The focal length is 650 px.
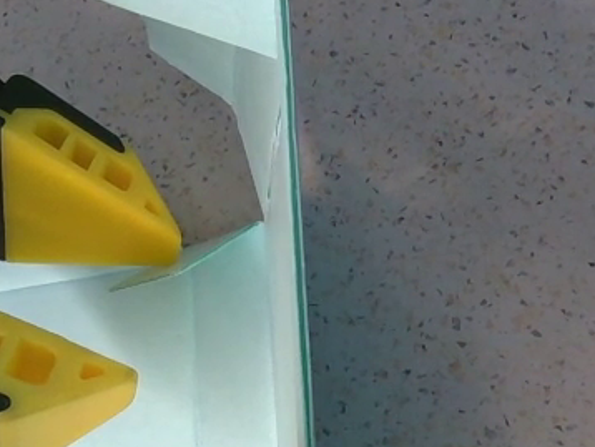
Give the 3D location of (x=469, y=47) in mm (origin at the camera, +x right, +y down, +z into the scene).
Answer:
(69, -71, 264)

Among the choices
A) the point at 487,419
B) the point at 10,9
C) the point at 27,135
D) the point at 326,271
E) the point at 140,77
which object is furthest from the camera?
the point at 10,9

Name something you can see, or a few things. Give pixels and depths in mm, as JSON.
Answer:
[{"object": "speckled tabletop", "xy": [569, 186], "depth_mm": 242}]

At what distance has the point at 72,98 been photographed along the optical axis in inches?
11.66

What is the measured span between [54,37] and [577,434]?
0.910 ft

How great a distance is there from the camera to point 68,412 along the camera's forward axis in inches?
6.10

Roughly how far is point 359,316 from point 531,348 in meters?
0.063

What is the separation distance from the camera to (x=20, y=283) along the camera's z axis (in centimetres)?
27.5

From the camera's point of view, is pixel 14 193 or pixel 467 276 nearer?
pixel 14 193

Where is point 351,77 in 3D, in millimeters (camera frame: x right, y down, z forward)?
(22, -60, 271)

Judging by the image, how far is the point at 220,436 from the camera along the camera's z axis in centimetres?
24.3

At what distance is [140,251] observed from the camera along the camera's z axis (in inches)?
8.37

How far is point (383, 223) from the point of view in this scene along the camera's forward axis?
0.253 metres

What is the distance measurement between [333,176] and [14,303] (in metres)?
0.144

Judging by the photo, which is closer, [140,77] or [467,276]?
[467,276]

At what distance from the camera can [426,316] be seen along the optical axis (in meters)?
0.240

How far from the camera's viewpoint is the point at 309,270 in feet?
0.832

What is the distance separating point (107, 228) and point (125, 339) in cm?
7.1
